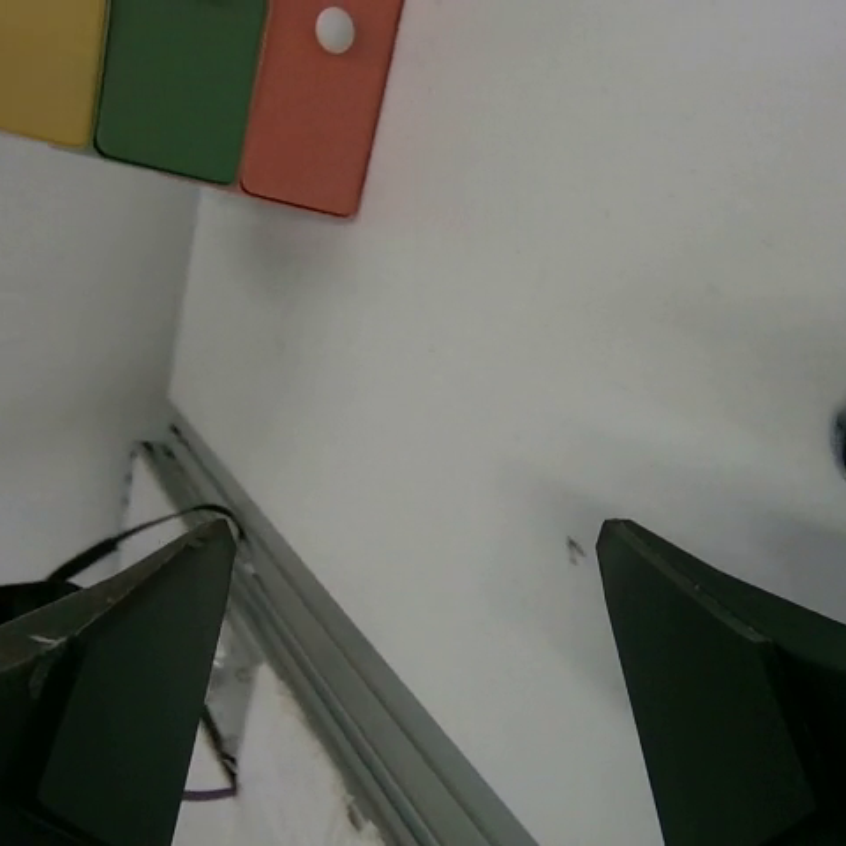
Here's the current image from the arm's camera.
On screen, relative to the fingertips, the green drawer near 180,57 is higher.
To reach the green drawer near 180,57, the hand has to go left.
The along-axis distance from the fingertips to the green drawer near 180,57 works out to 278 mm.
